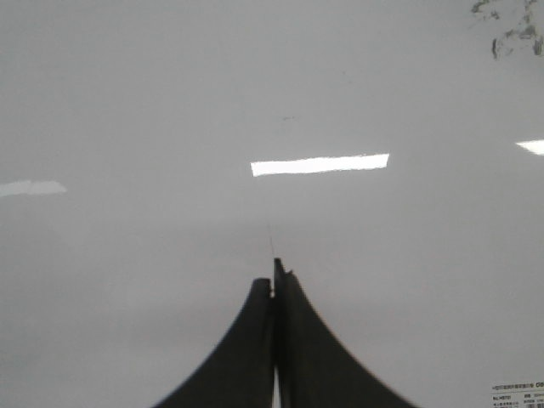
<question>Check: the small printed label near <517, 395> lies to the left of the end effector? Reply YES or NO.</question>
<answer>NO.</answer>
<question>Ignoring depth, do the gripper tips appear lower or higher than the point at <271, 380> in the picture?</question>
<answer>Higher.</answer>
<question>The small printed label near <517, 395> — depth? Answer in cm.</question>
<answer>About 30.3 cm.</answer>
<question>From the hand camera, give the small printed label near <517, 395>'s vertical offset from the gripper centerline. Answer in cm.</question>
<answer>17.1 cm down.</answer>
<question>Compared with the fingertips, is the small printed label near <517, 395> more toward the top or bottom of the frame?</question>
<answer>Bottom.</answer>
